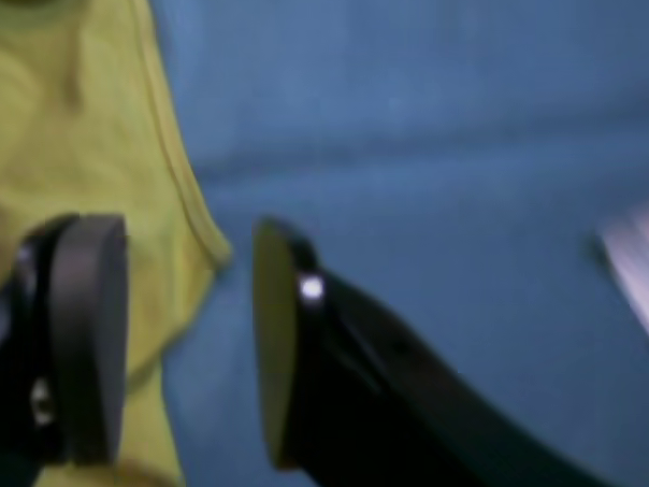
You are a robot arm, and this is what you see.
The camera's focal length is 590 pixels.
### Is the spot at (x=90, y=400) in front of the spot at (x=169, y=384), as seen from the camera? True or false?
true

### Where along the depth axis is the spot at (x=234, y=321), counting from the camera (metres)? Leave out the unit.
0.238

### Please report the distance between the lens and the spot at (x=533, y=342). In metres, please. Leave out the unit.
0.219

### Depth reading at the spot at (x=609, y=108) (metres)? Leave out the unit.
0.235

